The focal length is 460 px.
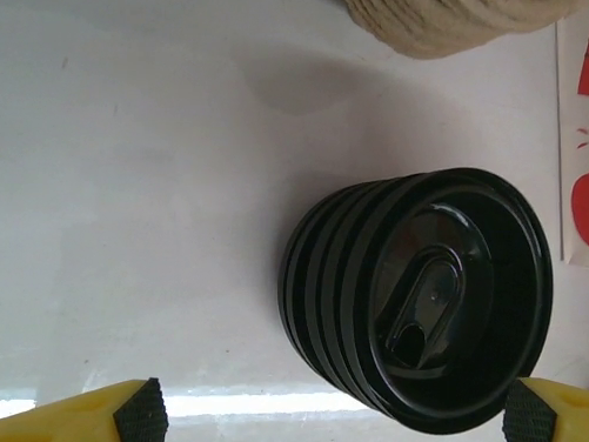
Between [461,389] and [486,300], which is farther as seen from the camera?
[486,300]

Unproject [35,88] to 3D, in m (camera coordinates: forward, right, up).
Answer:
(0.169, -0.091, 0.047)

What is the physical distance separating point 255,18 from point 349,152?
68 mm

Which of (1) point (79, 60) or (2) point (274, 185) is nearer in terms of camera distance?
(1) point (79, 60)

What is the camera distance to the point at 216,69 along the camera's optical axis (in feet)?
0.615

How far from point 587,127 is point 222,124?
186 mm

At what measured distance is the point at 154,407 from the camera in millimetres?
92

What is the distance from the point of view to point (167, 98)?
0.599ft

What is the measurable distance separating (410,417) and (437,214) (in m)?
0.073

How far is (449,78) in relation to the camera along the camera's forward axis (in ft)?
0.727

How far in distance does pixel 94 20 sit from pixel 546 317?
201 mm

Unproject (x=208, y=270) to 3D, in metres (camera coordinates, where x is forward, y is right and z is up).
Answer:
(0.193, -0.035, -0.021)

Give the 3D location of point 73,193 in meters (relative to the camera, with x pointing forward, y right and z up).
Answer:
(0.175, -0.081, 0.010)

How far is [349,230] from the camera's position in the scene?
0.519 feet

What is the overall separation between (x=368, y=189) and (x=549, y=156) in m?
0.137

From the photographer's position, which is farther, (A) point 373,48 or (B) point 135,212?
(A) point 373,48

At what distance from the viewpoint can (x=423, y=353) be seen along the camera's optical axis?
0.550 feet

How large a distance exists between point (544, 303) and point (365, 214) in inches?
3.12

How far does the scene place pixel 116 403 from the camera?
0.264 feet

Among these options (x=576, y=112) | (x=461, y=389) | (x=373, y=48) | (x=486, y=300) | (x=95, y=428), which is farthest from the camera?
(x=576, y=112)

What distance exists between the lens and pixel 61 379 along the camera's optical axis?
0.180 metres

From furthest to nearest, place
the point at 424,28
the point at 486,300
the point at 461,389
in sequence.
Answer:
the point at 486,300
the point at 461,389
the point at 424,28

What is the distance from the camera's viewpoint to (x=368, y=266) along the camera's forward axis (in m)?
0.147
